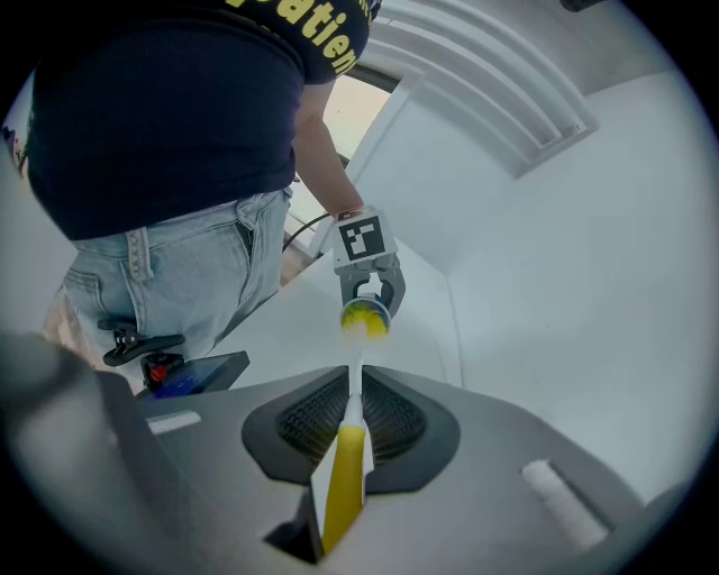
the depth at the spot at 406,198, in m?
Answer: It's roughly 1.17 m from the lens.
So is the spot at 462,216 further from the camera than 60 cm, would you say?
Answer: yes
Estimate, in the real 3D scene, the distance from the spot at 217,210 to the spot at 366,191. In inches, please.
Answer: Roughly 53 in in a straight line.
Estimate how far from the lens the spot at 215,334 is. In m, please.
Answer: The depth is 0.21 m.
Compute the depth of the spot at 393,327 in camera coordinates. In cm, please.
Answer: It's 48 cm away.
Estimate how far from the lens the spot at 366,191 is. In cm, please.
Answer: Around 125 cm.
